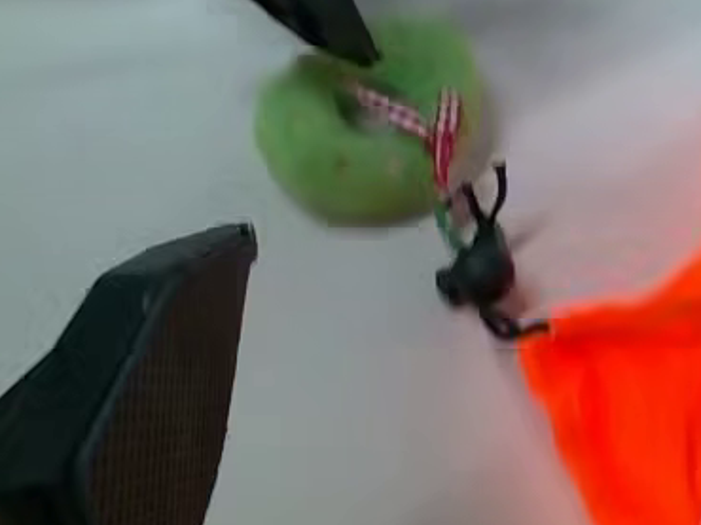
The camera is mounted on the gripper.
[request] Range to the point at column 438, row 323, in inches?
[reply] 8 inches
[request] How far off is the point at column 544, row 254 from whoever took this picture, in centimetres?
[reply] 21 centimetres
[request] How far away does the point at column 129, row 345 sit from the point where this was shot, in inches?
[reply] 3 inches
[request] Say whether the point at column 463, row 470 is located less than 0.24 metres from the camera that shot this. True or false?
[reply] True
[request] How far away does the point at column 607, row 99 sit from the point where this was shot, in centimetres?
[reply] 25 centimetres
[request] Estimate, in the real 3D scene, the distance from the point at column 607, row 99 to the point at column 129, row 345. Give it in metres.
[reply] 0.22 metres
